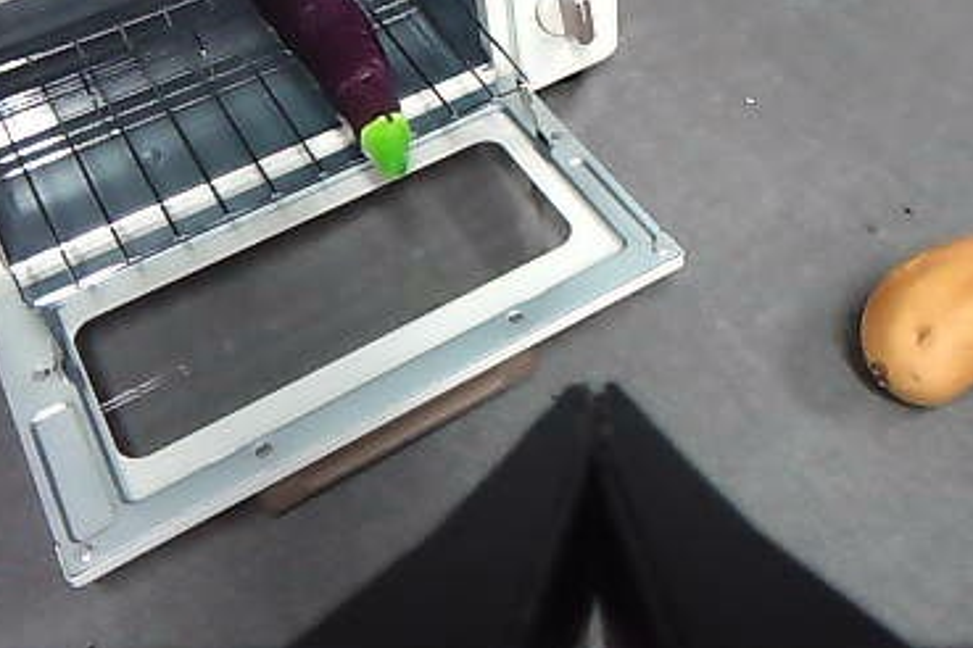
is the green cap on the gripper's right side
a. No b. Yes
=> a
Measured only along the gripper's pointing direction, how far away from the fingertips is the green cap?
a. 69.1 cm b. 41.2 cm
=> b
